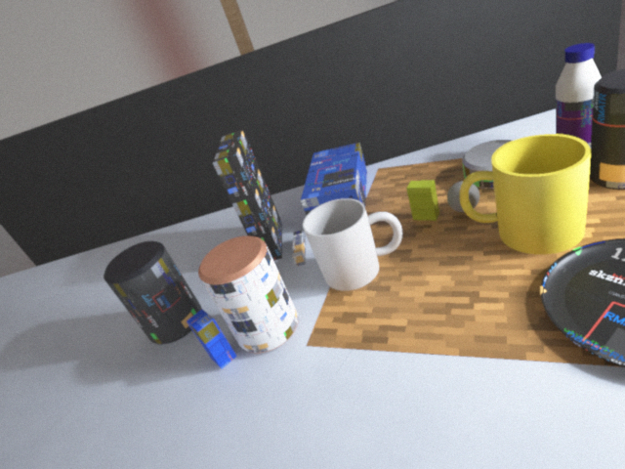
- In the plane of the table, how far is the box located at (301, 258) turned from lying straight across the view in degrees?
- ~90°
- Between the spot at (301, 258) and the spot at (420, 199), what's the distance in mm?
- ~172 millimetres
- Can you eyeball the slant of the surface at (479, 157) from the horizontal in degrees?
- ~0°
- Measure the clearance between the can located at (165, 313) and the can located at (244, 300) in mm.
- ~66 millimetres
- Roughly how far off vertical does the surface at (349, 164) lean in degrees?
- ~90°
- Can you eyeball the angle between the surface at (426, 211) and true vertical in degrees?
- ~0°
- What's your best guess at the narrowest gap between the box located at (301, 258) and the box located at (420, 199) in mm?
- ~152 millimetres
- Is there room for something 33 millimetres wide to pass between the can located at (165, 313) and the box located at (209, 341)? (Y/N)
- Y
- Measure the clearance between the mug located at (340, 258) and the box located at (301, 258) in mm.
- ~36 millimetres
